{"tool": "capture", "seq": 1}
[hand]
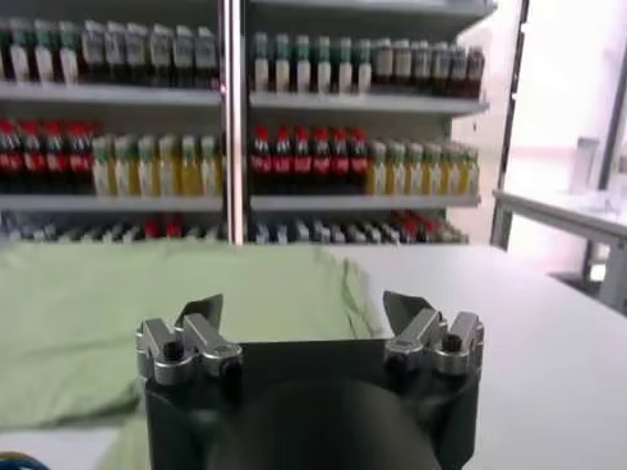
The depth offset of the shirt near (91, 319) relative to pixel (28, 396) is 0.121 metres.
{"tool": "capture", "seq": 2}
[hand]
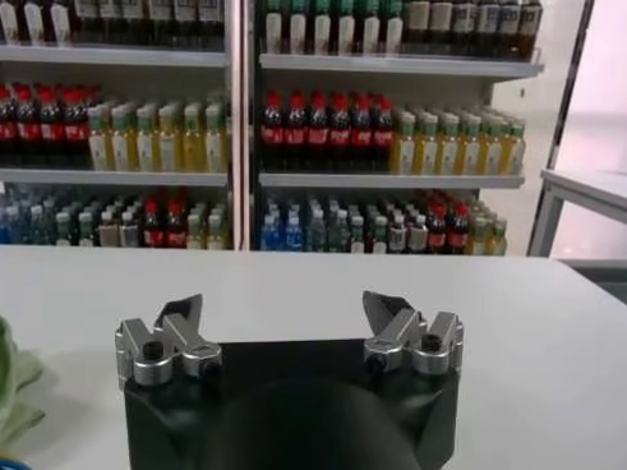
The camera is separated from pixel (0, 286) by 0.446 metres.
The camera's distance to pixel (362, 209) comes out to 1.583 metres.
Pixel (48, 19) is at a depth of 1.205 metres.
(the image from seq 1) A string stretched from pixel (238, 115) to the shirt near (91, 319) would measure 1.036 metres.
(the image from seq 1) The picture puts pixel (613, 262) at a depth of 1.000 metres.
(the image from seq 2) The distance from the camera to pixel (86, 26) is 1.218 metres.
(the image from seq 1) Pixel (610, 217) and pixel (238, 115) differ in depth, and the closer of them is pixel (610, 217).
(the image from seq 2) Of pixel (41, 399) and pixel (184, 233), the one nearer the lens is pixel (41, 399).
